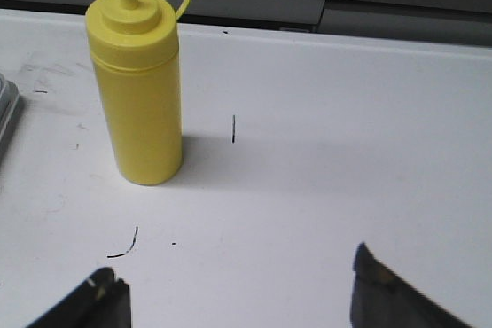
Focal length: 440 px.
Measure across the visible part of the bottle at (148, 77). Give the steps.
Physical span ≈ 5.7 cm
Endpoints: (98, 83), (178, 75)
Span in the image = √((178 − 98)² + (83 − 75)²) = 80 px
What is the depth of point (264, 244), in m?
0.389
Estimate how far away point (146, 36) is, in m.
0.283
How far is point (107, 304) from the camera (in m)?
0.098
